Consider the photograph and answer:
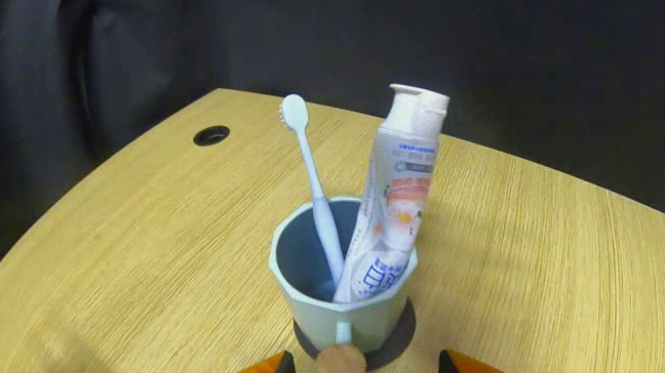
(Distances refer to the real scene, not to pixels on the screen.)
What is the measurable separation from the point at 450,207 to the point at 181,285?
0.283 metres

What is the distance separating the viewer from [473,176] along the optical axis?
369 mm

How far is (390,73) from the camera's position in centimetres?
39.8

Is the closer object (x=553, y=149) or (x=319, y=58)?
(x=553, y=149)

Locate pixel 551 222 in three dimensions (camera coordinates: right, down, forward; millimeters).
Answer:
(247, 41, 309)

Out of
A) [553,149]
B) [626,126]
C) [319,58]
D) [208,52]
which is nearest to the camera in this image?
[626,126]

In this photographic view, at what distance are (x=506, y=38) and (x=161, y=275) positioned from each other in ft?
1.417

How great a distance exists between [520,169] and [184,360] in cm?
44.0

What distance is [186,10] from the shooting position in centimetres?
51.1

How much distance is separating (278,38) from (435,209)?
14.53 inches

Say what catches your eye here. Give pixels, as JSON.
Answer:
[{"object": "dark coaster", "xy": [399, 332]}, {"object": "cup", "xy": [340, 294]}]

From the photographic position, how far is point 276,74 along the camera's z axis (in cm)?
52.0

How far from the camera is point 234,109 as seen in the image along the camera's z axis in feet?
1.755

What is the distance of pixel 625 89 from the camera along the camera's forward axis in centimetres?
21.8

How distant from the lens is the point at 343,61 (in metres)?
0.428

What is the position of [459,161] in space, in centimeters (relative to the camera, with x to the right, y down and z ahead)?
(15.8, -3.9, 39.0)

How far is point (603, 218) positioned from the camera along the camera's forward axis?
0.304m

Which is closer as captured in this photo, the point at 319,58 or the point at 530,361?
the point at 530,361
